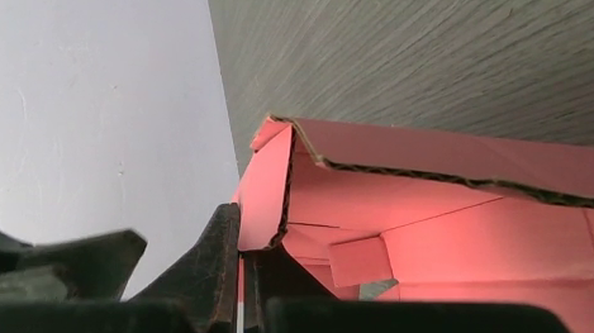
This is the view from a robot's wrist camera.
how far left-right is the paper box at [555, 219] relative to the hand
Reply in plain English.
=> Probably 8.0 centimeters to the right.
